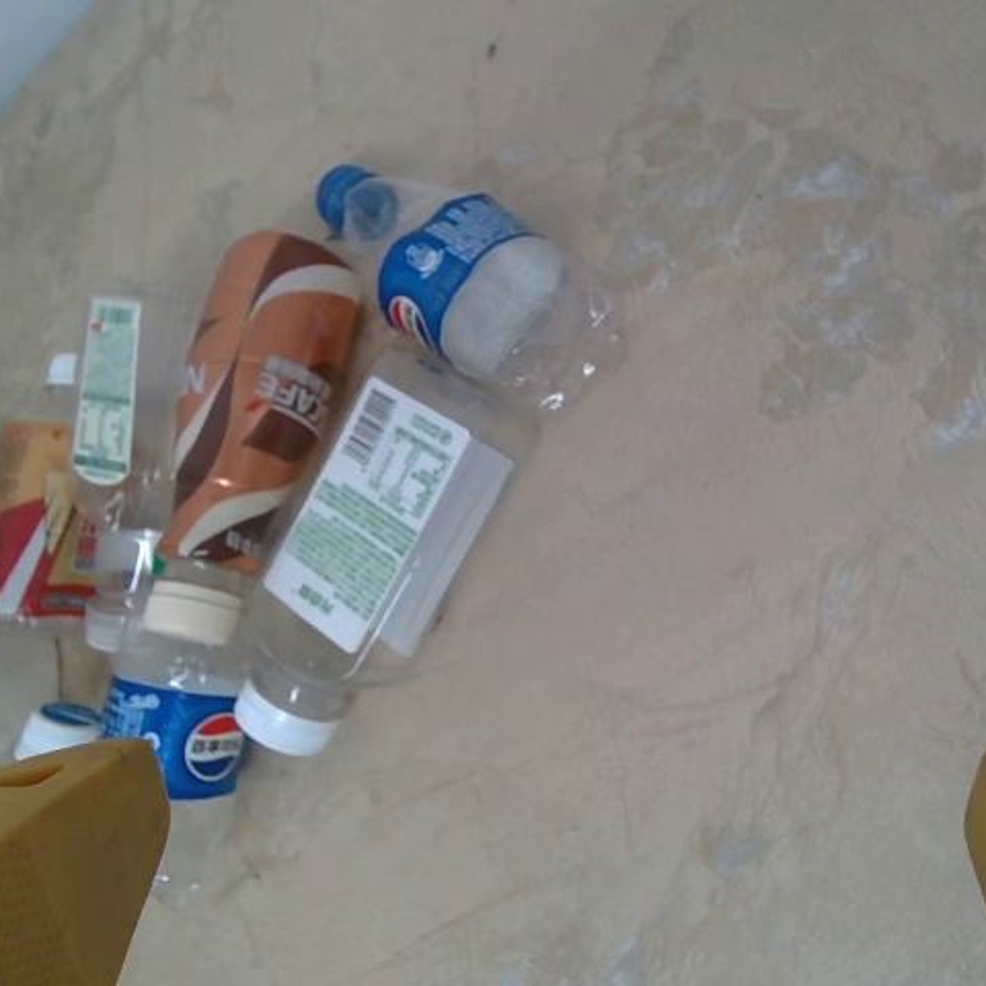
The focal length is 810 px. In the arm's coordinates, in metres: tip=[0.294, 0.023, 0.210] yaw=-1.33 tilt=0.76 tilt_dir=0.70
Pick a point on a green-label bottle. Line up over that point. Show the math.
Green-label bottle: at (383, 535)
Going straight down, the gripper lands at: (800, 696)
Error right in the image ≈ -0.139 m
Error up in the image ≈ 0.057 m
Image right, in the arm's axes = (cos(yaw), sin(yaw)) = (cos(-1.33), sin(-1.33)) = (0.238, -0.971)
Image up, in the arm's axes = (-sin(yaw), cos(yaw)) = (0.971, 0.238)
Move = error right * image right + error up * image up = -0.139 * (0.238, -0.971) + 0.057 * (0.971, 0.238) = (0.022, 0.149) m
Goal = tip + move = (0.294, 0.023) + (0.022, 0.149) = (0.316, 0.172) m
Length of the move = sqrt(0.022^2 + 0.149^2) = 0.151 m
Lined up already (within 0.02 m)? 0.151 >= 0.02, so no
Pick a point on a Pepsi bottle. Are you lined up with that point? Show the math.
Pepsi bottle: at (473, 278)
Going straight down, the gripper lands at: (800, 696)
Error right in the image ≈ -0.099 m
Error up in the image ≈ 0.147 m
Image right, in the arm's axes = (cos(yaw), sin(yaw)) = (cos(-1.33), sin(-1.33)) = (0.238, -0.971)
Image up, in the arm's axes = (-sin(yaw), cos(yaw)) = (0.971, 0.238)
Move = error right * image right + error up * image up = -0.099 * (0.238, -0.971) + 0.147 * (0.971, 0.238) = (0.119, 0.131) m
Goal = tip + move = (0.294, 0.023) + (0.119, 0.131) = (0.413, 0.154) m
Length of the move = sqrt(0.119^2 + 0.131^2) = 0.177 m
Lined up (within 0.02 m)? 0.177 >= 0.02, so no
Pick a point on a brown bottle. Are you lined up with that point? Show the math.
Brown bottle: at (259, 411)
Going straight down, the gripper lands at: (800, 696)
Error right in the image ≈ -0.183 m
Error up in the image ≈ 0.104 m
Image right, in the arm's axes = (cos(yaw), sin(yaw)) = (cos(-1.33), sin(-1.33)) = (0.238, -0.971)
Image up, in the arm's axes = (-sin(yaw), cos(yaw)) = (0.971, 0.238)
Move = error right * image right + error up * image up = -0.183 * (0.238, -0.971) + 0.104 * (0.971, 0.238) = (0.057, 0.202) m
Goal = tip + move = (0.294, 0.023) + (0.057, 0.202) = (0.351, 0.225) m
Length of the move = sqrt(0.057^2 + 0.202^2) = 0.210 m
Lined up (within 0.02 m)? 0.210 >= 0.02, so no
